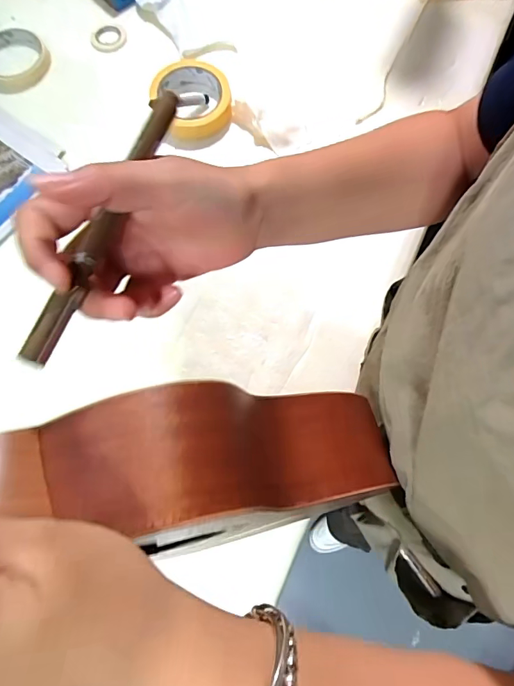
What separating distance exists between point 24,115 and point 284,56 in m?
0.357

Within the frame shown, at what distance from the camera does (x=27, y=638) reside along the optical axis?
13.2cm

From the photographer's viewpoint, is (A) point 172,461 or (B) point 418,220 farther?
(B) point 418,220

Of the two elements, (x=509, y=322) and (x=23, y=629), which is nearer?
(x=23, y=629)

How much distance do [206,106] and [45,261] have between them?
47.1 centimetres

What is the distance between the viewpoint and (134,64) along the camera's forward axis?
592 millimetres

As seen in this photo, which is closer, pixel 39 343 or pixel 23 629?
pixel 23 629

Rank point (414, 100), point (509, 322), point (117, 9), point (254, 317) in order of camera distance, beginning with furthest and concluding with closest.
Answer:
point (117, 9) > point (414, 100) > point (254, 317) > point (509, 322)

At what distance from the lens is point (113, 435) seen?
0.628 ft

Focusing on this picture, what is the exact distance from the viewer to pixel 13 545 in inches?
5.67

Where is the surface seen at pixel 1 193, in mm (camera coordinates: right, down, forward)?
(-304, -181, 551)

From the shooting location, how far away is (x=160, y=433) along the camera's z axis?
191 mm

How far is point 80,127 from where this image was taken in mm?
561

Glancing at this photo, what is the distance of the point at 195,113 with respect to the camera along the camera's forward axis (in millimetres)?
571

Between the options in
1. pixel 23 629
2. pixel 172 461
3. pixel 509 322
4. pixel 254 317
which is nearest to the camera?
pixel 23 629

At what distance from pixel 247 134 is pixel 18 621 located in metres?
0.553

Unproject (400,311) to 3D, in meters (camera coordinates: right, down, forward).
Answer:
(0.111, -0.025, 0.326)

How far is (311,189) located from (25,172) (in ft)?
1.460

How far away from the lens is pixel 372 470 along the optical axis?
0.297 m

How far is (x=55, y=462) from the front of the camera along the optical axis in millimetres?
194

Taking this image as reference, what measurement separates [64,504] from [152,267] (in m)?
0.125

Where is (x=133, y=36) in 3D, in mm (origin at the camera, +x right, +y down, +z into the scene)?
(-167, -420, 599)

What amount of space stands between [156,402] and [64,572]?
0.071m
